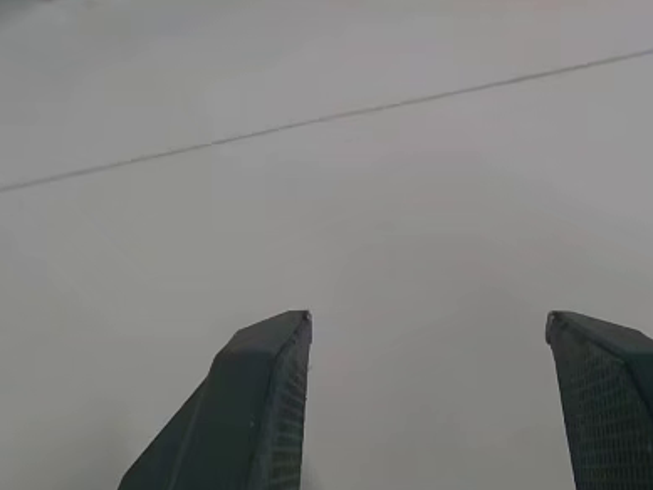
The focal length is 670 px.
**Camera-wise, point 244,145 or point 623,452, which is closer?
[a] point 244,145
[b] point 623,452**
[b] point 623,452

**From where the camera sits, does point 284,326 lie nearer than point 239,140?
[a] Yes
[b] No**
[a] Yes

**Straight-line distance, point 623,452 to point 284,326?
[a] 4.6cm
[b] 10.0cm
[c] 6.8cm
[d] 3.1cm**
[a] 4.6cm

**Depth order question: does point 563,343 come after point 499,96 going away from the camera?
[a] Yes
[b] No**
[b] No

